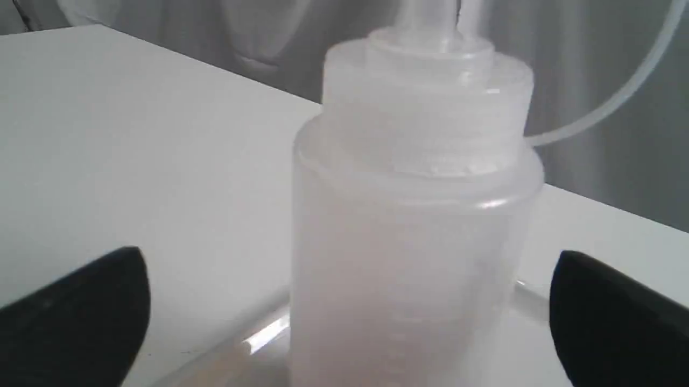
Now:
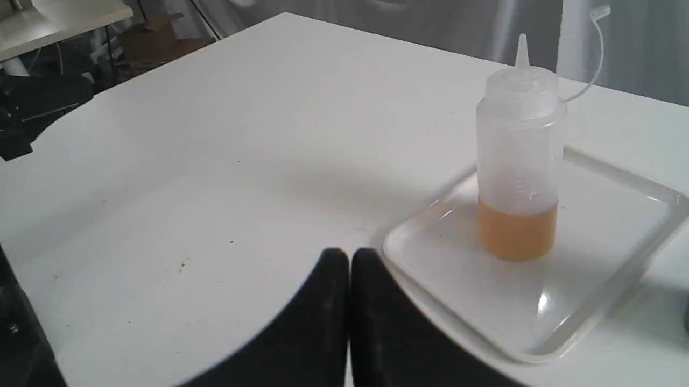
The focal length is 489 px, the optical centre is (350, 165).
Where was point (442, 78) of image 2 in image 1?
[289, 130]
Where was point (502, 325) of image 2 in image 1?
out of view
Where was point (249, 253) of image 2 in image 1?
out of view
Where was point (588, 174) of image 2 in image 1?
[506, 315]
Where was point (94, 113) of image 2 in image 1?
out of view
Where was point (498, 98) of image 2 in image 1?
[355, 96]
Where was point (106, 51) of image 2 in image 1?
out of view
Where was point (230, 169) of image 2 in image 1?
out of view
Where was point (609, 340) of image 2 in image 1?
out of view
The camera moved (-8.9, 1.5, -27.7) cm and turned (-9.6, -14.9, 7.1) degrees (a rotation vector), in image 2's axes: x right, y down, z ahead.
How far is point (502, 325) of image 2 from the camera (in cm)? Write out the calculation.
Match in image 1: out of view, so can't triangulate
Estimated depth ≈ 41.6 cm
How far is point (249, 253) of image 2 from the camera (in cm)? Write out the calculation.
Match in image 1: out of view, so can't triangulate
Estimated depth ≈ 53.3 cm
